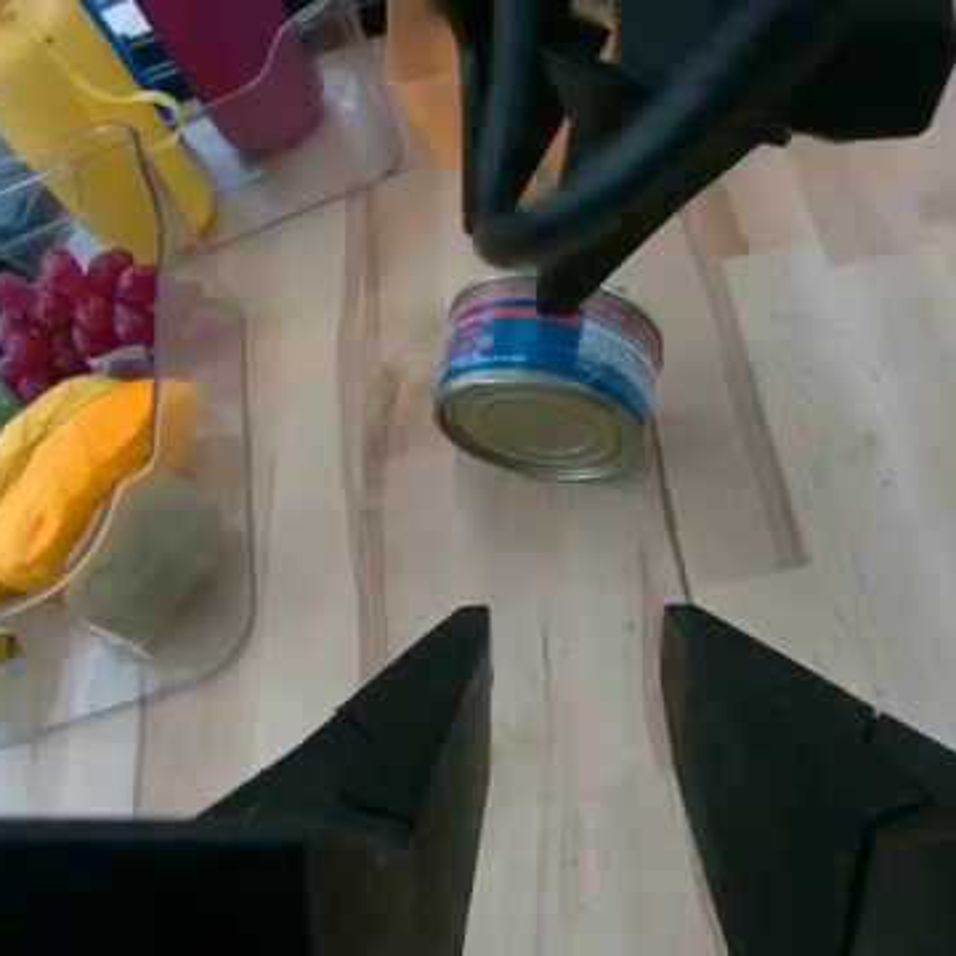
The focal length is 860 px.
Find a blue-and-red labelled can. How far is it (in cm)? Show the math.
Position in the image: (543, 386)
Edge pixels: (443, 360), (649, 398)
Span in pixels = sqrt((649 - 443)^2 + (398 - 360)^2) = 209 px
Physical span ≈ 7.4 cm
Distance = focal length * physical span / span in pixels = 860 * 7.4 / 209 = 30.4 cm
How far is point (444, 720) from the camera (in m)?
0.073
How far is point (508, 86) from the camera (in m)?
0.244
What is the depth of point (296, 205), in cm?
50.2
